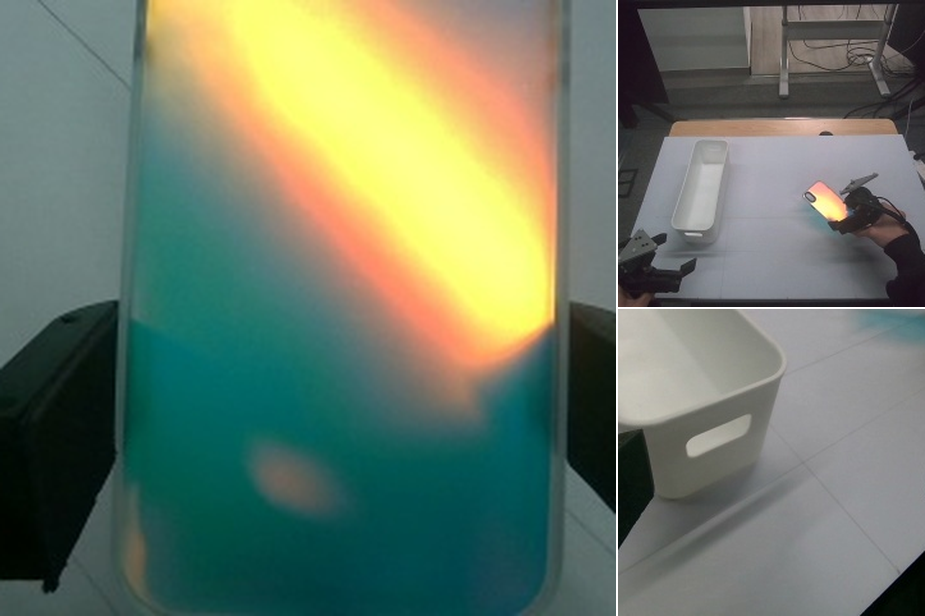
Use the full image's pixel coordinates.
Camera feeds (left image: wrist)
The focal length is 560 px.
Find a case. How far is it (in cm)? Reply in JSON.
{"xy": [337, 257], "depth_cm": 8.3}
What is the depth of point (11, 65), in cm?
16.8
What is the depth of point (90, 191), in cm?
15.6
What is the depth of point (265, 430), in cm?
8.2
